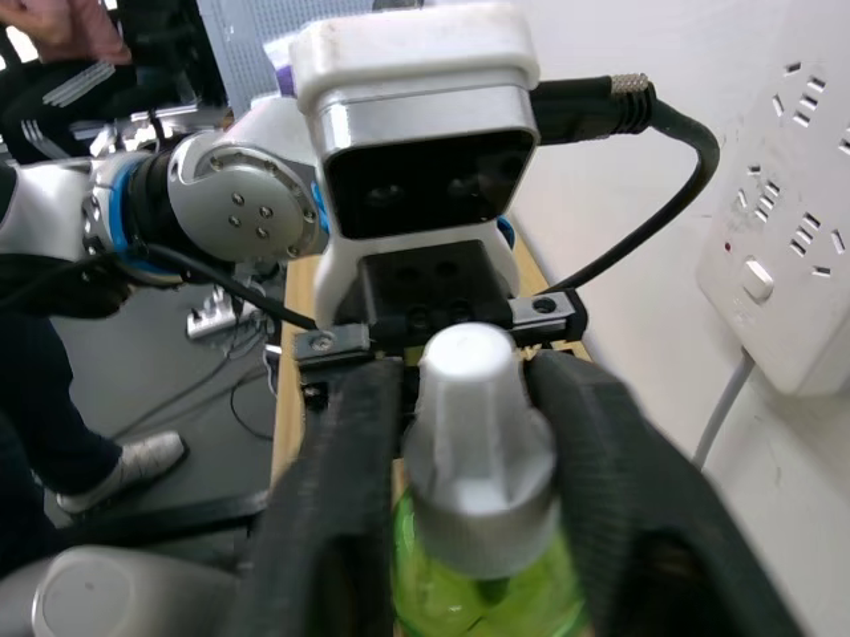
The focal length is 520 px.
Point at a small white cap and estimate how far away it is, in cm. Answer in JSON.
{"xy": [480, 451], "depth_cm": 8.5}
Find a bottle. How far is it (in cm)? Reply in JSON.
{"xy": [482, 564], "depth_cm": 9.0}
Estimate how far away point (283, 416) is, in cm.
44.8
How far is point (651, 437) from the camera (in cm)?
7.1
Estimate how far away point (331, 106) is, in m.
0.10
